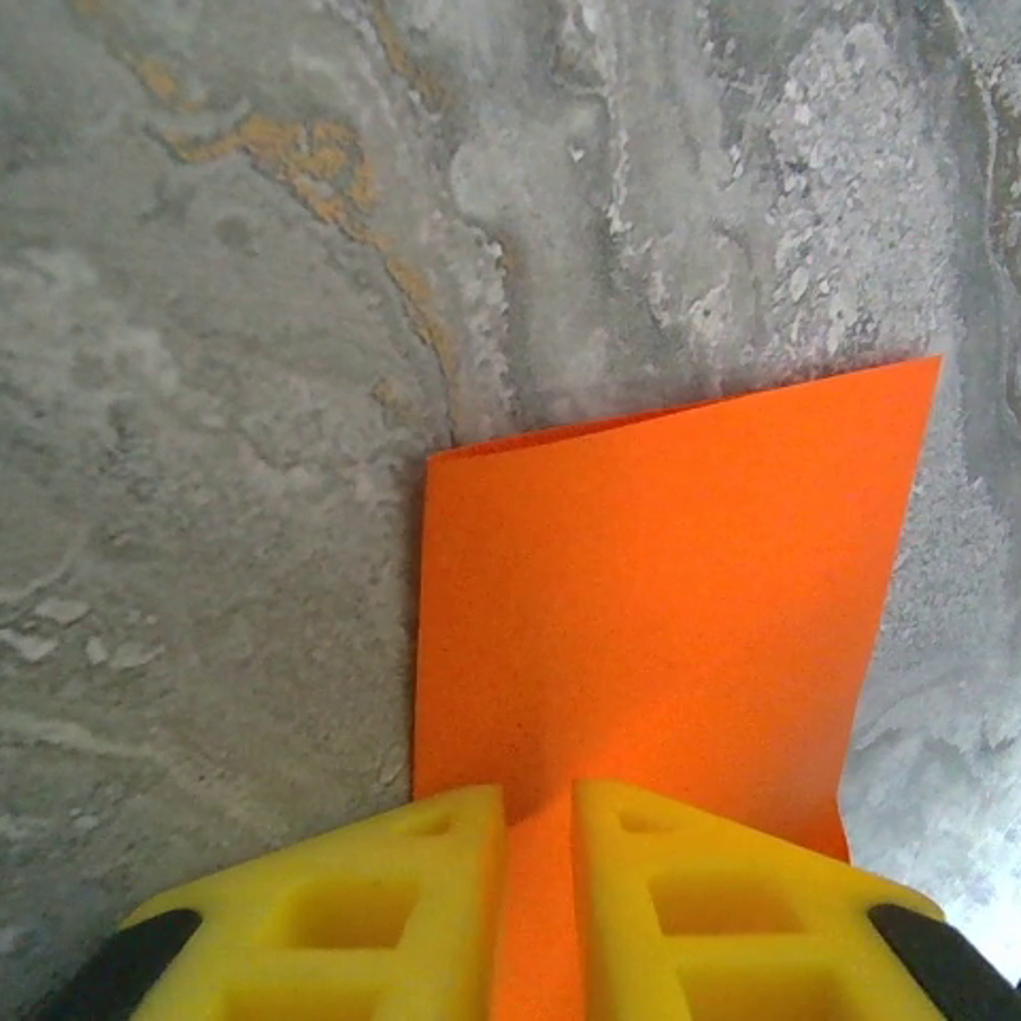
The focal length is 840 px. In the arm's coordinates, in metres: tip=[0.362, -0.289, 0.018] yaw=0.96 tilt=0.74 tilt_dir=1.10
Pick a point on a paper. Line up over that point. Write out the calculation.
Paper: at (675, 615)
Where the gripper would land: (519, 818)
Gap right in the picture ≈ 0.025 m
Gap up in the picture ≈ 0.017 m
Picture right, in the arm's axes = (cos(yaw), sin(yaw)) = (cos(0.96), sin(0.96)) = (0.574, 0.819)
Picture up, in the arm's axes = (-sin(yaw), cos(yaw)) = (-0.819, 0.574)
Move = gap right × picture right + gap up × picture up = 0.025 × (0.574, 0.819) + 0.017 × (-0.819, 0.574) = (0.000, 0.030) m
Goal = tip + move = (0.362, -0.289) + (0.000, 0.030) = (0.362, -0.259) m
Distance to move = √(0.000² + 0.030²) = 0.030 m
Lined up already (within 0.02 m)? 0.030 ≥ 0.02, so no
